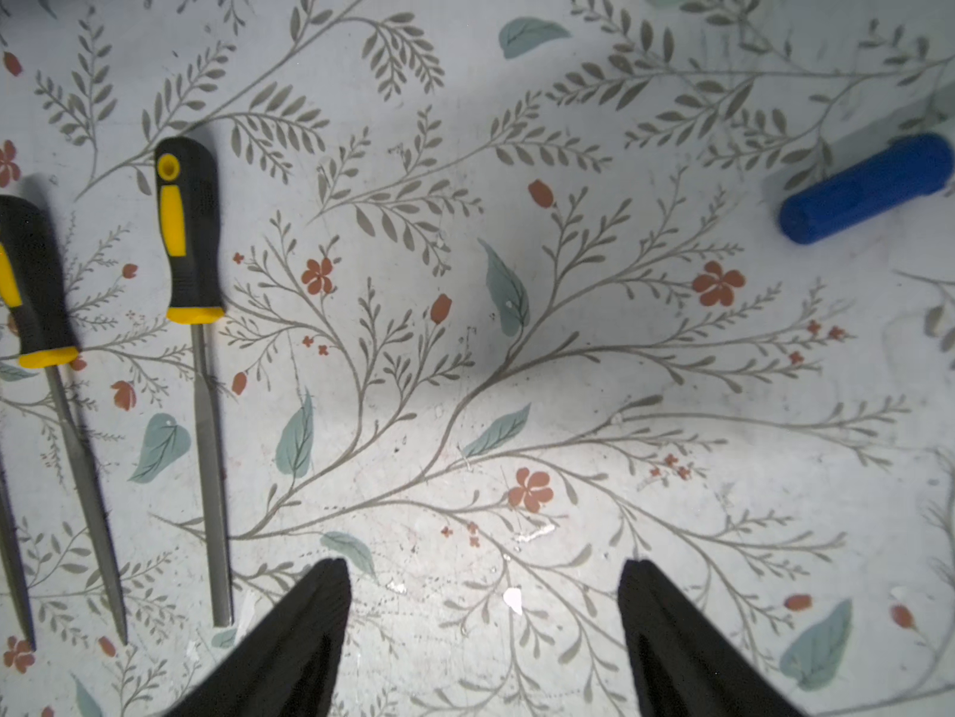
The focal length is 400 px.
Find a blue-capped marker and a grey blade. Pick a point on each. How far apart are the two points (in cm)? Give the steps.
Blue-capped marker: pixel (921, 162), depth ~ 11.1 cm
Grey blade: pixel (82, 461), depth ~ 16.9 cm
Offset in the image plane ~ 30.6 cm
Depth offset = 16.9 - 11.1 = 5.8 cm
Straight-line distance = sqrt(offset in the image plane**2 + depth offset**2) = sqrt(30.6**2 + 5.8**2) = 31.1 cm
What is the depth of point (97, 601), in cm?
17.7
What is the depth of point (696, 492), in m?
0.139
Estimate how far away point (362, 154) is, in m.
0.148
